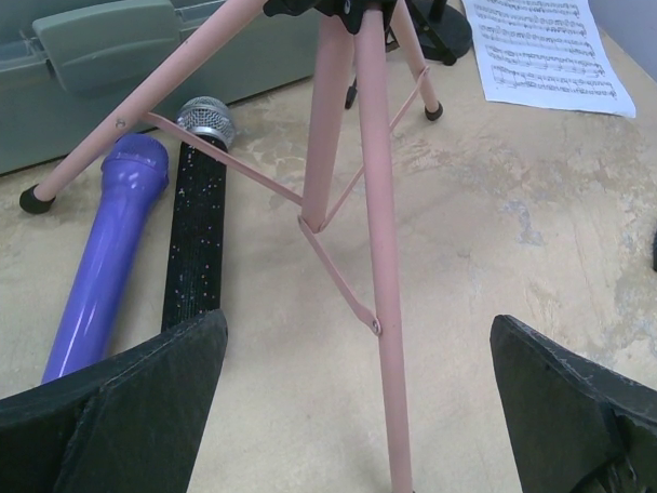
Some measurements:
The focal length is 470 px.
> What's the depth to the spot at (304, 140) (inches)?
18.7 in.
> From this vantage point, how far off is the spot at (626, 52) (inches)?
27.1 in.
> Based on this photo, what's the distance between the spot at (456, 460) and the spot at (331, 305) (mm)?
151 mm.
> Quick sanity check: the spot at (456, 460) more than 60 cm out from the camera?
No.
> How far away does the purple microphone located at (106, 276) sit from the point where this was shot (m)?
0.347 m.
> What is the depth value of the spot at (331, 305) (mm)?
387 mm.
